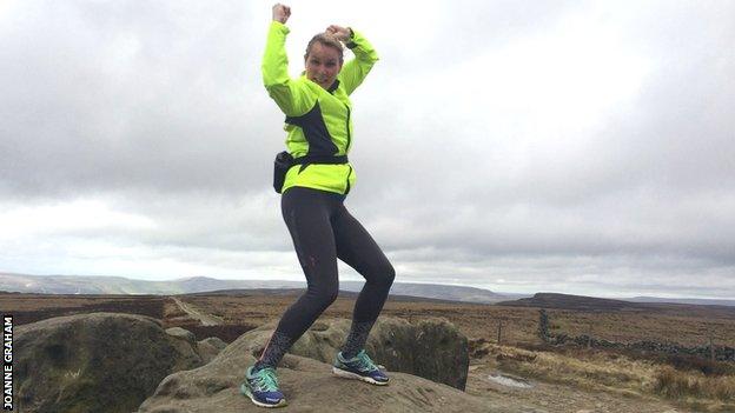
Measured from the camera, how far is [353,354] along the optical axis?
5000mm

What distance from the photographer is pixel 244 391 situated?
4.65 meters

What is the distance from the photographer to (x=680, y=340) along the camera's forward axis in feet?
159

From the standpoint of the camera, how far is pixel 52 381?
994 centimetres

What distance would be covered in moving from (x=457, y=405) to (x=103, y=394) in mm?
8132

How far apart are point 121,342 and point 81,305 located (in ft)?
207

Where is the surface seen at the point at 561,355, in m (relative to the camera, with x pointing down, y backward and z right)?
(7.03, -23.98, 9.11)

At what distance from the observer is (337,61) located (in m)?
4.70

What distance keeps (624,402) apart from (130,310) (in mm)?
47450

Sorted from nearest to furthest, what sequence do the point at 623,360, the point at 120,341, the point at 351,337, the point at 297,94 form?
the point at 297,94, the point at 351,337, the point at 120,341, the point at 623,360

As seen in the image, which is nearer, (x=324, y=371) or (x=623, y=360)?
(x=324, y=371)

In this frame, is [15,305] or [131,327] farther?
[15,305]

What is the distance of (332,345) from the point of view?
10.0 m

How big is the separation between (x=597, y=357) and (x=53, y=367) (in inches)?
859

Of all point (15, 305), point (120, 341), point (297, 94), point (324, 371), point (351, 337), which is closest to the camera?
point (297, 94)

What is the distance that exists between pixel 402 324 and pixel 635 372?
1351cm

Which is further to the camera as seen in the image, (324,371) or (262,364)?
(324,371)

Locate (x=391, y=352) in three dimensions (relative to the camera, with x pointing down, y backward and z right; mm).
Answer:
(3154, -11016, 521)

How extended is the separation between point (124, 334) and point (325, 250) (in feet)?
26.7

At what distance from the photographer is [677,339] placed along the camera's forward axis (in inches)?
1962

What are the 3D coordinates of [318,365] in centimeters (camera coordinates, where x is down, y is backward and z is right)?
(195, -624, -60)

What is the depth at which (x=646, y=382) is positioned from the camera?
1880cm

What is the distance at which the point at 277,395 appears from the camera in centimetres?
431
